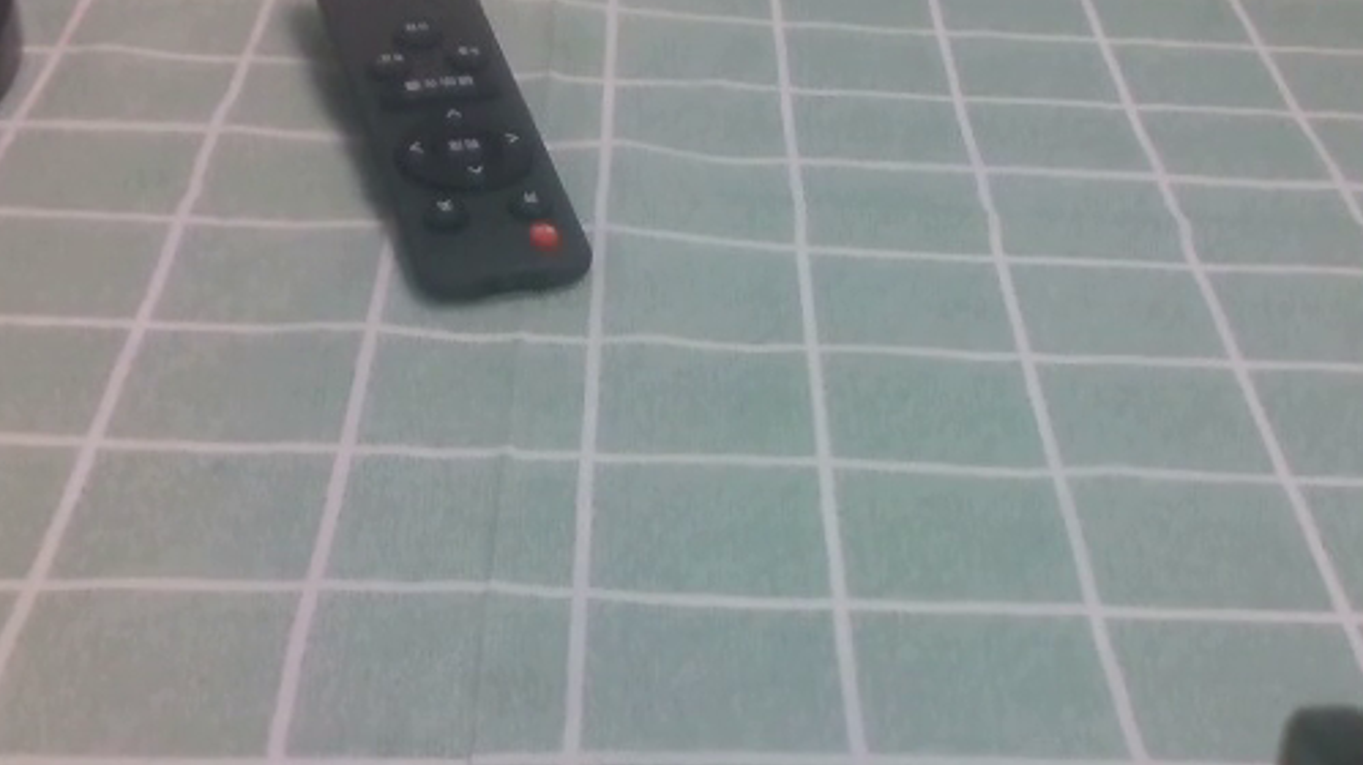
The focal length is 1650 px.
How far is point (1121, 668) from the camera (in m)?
0.317
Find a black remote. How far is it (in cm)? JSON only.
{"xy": [441, 110], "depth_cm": 41.9}
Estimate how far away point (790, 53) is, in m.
0.491
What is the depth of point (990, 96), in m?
0.482
